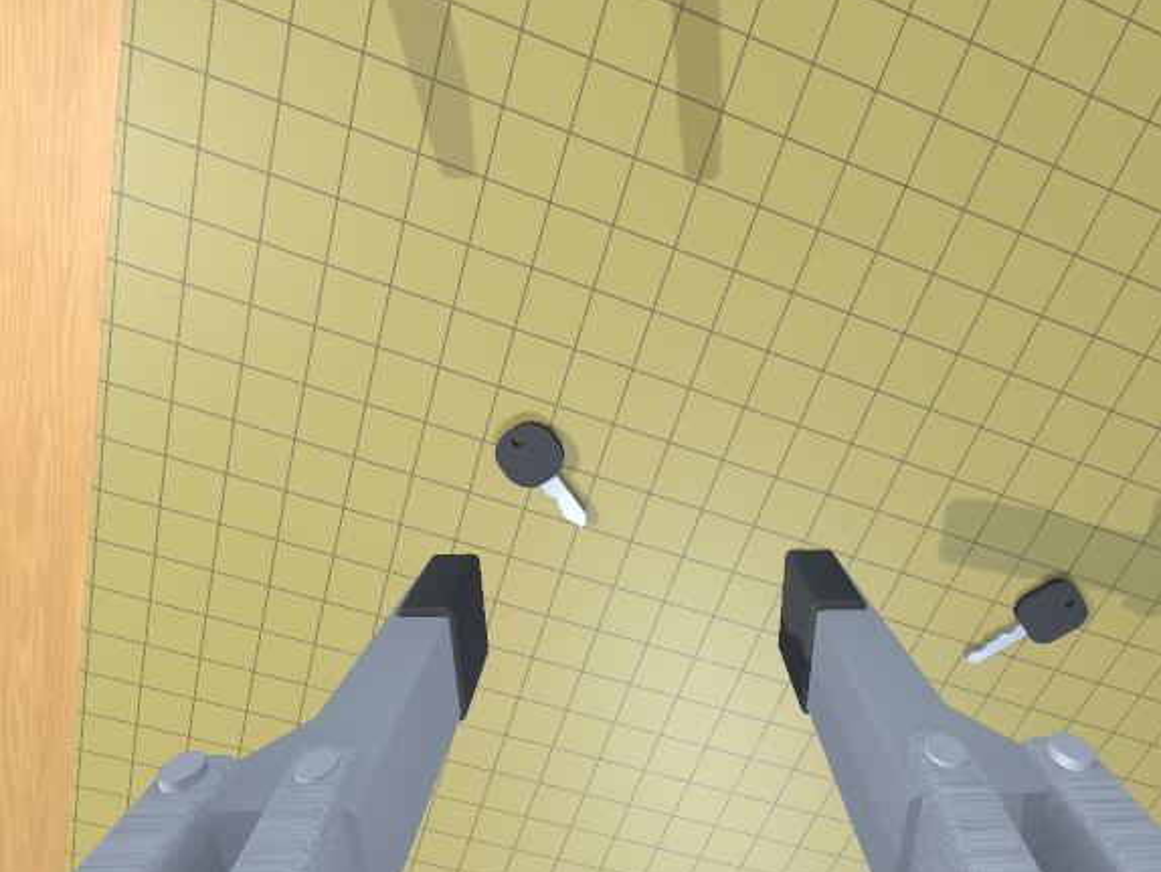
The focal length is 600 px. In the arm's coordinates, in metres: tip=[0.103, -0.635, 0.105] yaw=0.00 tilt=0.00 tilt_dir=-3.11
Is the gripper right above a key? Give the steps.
Key: at (539, 464)
Where the gripper would land: (633, 448)
Error right in the picture ≈ -0.033 m
Error up in the picture ≈ -0.004 m
Picture right, in the arm's axes = (cos(yaw), sin(yaw)) = (cos(0.00), sin(0.00)) = (1.000, 0.000)
Picture up, in the arm's axes = (-sin(yaw), cos(yaw)) = (0.000, 1.000)
Move = error right × picture right + error up × picture up = -0.033 × (1.000, 0.000) + (-0.004) × (0.000, 1.000) = (-0.033, -0.004) m
New position = tip + move = (0.103, -0.635) + (-0.033, -0.004) = (0.070, -0.639) m
Length of the move = √((-0.033)² + (-0.004)²) = 0.033 m
Lined up (within 0.02 m)? 0.033 ≥ 0.02, so no
